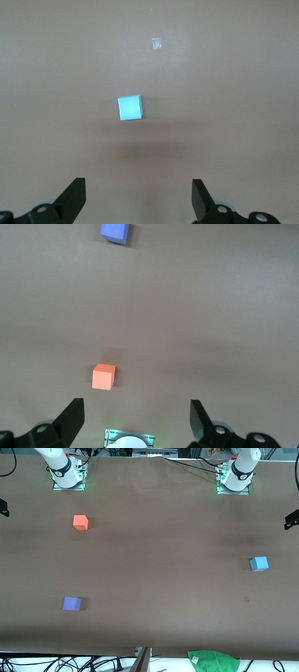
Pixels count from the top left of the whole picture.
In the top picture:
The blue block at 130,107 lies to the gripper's left.
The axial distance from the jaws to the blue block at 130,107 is 33.5 centimeters.
